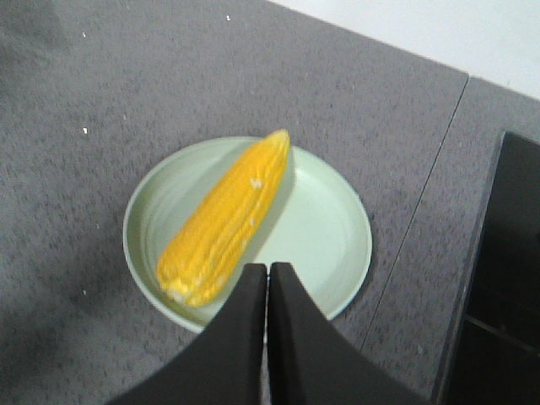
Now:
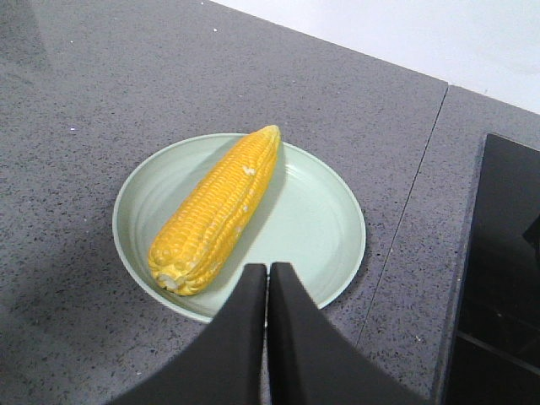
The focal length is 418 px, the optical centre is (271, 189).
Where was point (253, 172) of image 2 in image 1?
[260, 184]
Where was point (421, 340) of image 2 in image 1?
[422, 352]
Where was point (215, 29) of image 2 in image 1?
[228, 17]
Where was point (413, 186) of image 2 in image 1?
[424, 190]
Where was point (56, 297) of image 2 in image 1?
[70, 305]
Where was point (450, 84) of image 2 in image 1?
[470, 76]
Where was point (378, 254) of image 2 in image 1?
[384, 262]
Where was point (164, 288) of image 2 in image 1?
[172, 299]
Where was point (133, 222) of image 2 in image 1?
[143, 230]
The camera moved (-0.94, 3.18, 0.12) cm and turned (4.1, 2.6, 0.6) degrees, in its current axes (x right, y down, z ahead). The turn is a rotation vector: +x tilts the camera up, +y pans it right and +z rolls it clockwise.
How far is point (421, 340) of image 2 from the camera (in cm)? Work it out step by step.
Same point in image 1: (422, 352)
Lens distortion: small
Without the rotation = (422, 352) rotated by (-4.1, -2.6, -0.6) degrees = (407, 383)
Disparity in y = 383 − 340 = 43 px
Pixels from centre = 383 − 189 = 194 px
Depth = (focal length × move down − pixels from centre × move ahead) / disparity = (418 × 3.18 − 194 × 0.12) / 43 = (1329.24 − 23.28) / 43 = 1305.96 / 43 = 30.4 cm
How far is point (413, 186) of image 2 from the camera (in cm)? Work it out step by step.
Same point in image 1: (424, 190)
Lens distortion: small
Without the rotation = (424, 190) rotated by (-4.1, -2.6, -0.6) degrees = (403, 218)
Disparity in y = 218 − 186 = 32 px
Pixels from centre = 218 − 189 = 29 px
Depth = (focal length × move down − pixels from centre × move ahead) / disparity = (418 × 3.18 − 29 × 0.12) / 32 = (1329.24 − 3.48) / 32 = 1325.76 / 32 = 41.4 cm
